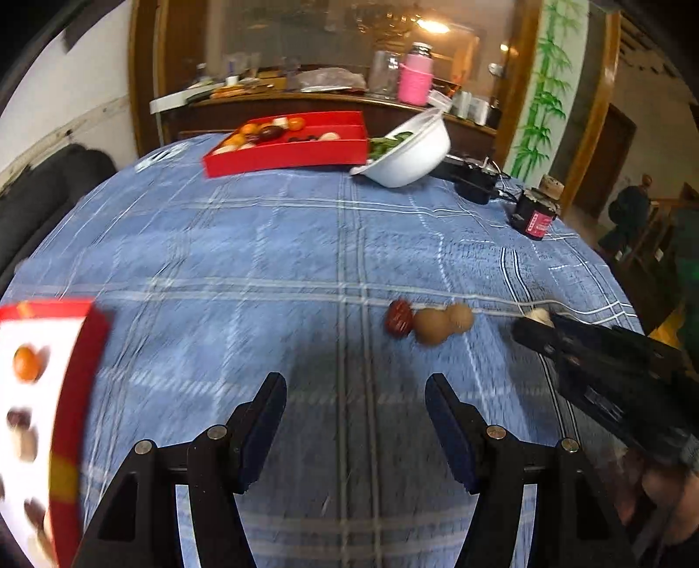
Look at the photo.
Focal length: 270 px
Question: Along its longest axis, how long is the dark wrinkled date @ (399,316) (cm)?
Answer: Approximately 2.5 cm

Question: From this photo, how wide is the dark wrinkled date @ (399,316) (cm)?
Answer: Approximately 1.7 cm

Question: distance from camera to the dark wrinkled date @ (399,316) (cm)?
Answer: Approximately 16.8 cm

